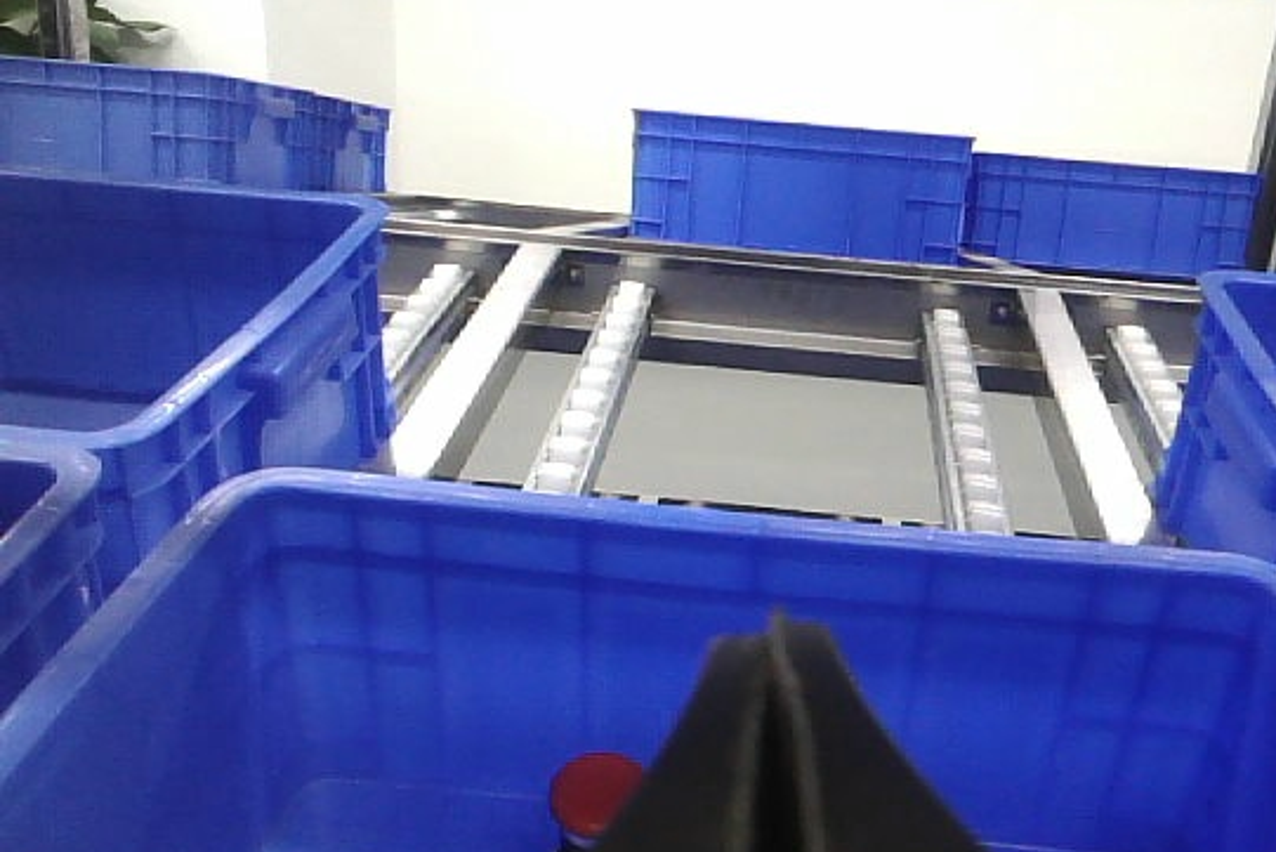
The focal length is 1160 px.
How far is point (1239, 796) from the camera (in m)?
0.47
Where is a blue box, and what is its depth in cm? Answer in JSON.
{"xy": [50, 520], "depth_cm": 43.3}
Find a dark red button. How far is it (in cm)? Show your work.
Position in the image: (595, 782)
Edge pixels: (562, 825), (618, 752)
Size in the image = √((618 − 562)² + (825 − 752)²) = 92 px
Actual size ≈ 3.5 cm
Depth = focal length × actual size ÷ size in the image = 1160 × 3.5 ÷ 92 = 44.1 cm
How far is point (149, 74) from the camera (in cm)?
144.8
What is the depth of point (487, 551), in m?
0.47
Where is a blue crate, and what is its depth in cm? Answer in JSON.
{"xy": [192, 331], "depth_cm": 79.9}
